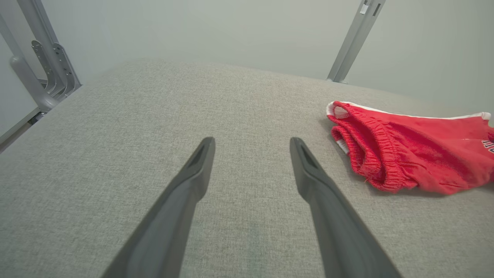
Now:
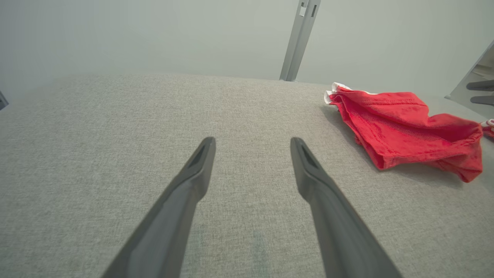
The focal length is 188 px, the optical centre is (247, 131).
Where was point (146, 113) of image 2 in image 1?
[213, 104]
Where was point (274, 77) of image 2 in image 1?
[322, 77]
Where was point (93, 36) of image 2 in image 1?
[155, 22]
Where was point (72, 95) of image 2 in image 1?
[146, 79]
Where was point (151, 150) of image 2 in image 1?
[221, 140]
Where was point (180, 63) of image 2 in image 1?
[230, 54]
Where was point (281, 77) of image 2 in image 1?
[329, 77]
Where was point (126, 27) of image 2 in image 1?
[186, 16]
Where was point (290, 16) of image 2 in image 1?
[350, 14]
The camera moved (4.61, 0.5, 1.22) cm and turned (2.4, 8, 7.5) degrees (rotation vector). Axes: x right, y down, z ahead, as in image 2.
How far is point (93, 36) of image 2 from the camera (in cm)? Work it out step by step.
Same point in image 1: (155, 22)
Lens distortion: too large to triangulate
Estimated depth ≈ 53.8 cm
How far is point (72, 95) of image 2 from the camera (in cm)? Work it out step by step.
Same point in image 1: (146, 79)
Lens distortion: too large to triangulate
Estimated depth ≈ 27.0 cm
